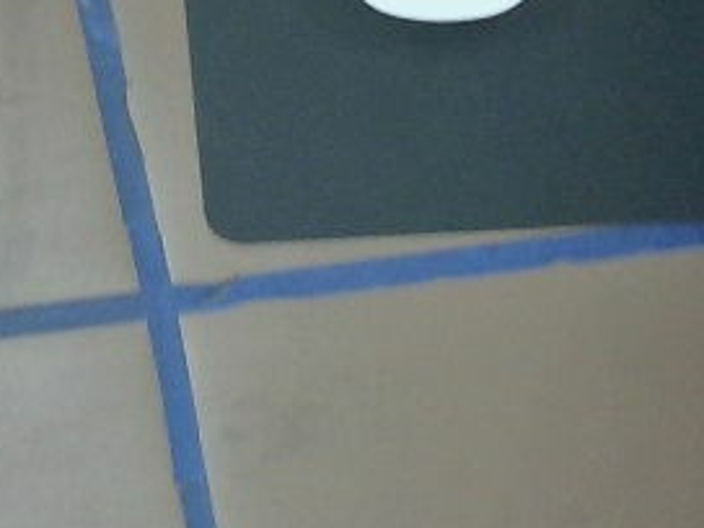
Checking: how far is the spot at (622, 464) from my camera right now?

0.386 metres

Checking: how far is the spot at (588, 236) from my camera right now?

0.360 metres

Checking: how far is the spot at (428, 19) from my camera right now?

0.339 metres

